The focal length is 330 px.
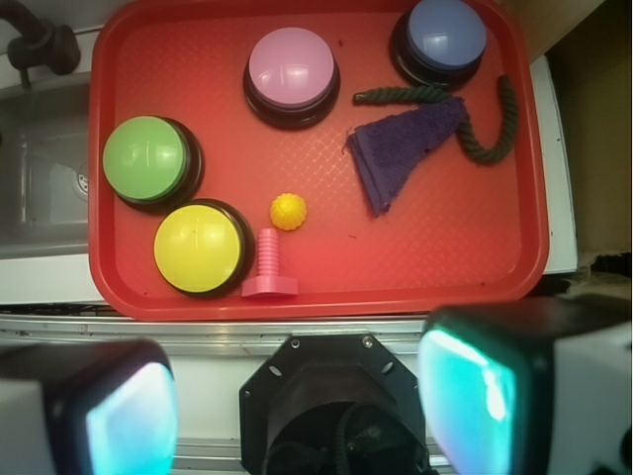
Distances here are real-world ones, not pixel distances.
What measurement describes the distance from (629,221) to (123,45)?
507 millimetres

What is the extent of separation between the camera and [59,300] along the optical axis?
281 mm

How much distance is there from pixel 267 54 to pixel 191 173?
0.384 feet

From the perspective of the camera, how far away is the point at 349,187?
0.294 meters

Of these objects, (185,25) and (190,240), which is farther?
(185,25)

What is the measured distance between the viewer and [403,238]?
0.962 feet

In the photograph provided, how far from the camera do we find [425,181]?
0.974 feet

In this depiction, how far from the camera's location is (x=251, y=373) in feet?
0.916

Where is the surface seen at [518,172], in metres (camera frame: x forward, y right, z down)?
(0.301, 0.209, -0.067)

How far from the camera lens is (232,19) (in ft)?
0.986

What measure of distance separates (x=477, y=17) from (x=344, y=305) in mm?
287

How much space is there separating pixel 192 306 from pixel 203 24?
0.264m

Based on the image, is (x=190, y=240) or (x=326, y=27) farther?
(x=326, y=27)

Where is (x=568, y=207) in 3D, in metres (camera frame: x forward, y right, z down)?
(0.315, 0.274, -0.036)

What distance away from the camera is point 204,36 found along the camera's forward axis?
0.979 ft

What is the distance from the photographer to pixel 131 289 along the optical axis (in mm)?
283

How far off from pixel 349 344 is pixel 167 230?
6.73 inches

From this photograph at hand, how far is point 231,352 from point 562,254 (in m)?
0.334

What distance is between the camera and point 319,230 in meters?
0.291

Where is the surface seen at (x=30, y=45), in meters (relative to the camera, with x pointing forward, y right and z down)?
(0.264, -0.247, -0.180)
